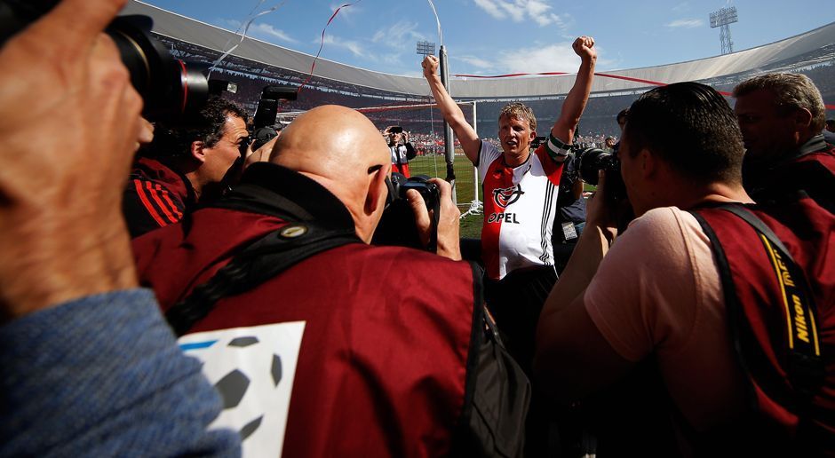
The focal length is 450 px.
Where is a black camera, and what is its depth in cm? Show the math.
Position in the image: (404, 216)
Edge pixels: (398, 245), (420, 175)
Span in pixels = √((420 - 398)² + (245 - 175)²) = 73 px
True span ≈ 12.6 cm
Distance = focal length × true span / span in pixels = 450 × 12.6 / 73 = 77.7 cm
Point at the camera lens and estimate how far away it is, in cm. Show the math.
Position in the image: (158, 71)
Edge pixels: (115, 19), (192, 112)
Span in pixels = √((192 - 115)² + (112 - 19)²) = 121 px
True span ≈ 11.4 cm
Distance = focal length × true span / span in pixels = 450 × 11.4 / 121 = 42.4 cm
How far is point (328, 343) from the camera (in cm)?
38.6
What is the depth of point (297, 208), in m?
0.481
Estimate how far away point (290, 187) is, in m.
0.487
